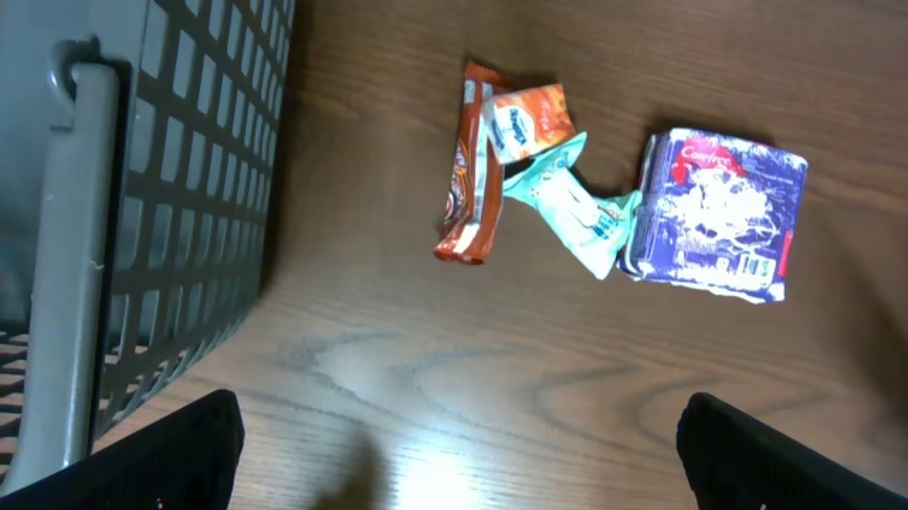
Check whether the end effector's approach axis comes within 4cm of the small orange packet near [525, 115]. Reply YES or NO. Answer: NO
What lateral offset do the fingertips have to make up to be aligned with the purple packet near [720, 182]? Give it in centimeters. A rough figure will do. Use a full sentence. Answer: Taken left-right from the claw, the purple packet near [720, 182] is located 21cm right.
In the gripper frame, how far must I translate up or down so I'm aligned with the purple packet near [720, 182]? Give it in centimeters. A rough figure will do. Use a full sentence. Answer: For the arm to point straight at the purple packet near [720, 182], its up/down shift in gripper coordinates is 4cm down.
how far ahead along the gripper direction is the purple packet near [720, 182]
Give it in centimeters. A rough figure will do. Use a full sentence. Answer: The fingertips would draw level with the purple packet near [720, 182] after a forward move of 28cm.
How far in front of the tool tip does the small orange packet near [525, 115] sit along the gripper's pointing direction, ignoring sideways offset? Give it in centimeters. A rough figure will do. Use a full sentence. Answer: The approach-axis offset between the TCP and the small orange packet near [525, 115] is 31cm.
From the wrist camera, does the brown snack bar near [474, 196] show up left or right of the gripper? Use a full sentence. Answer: With respect to the fingers, the brown snack bar near [474, 196] is located on the right.
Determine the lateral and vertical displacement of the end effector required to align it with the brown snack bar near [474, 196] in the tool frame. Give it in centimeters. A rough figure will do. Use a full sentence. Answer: In the gripper's frame, pointing the fingers straight at the brown snack bar near [474, 196] calls for a shift of 1cm right and 5cm down.
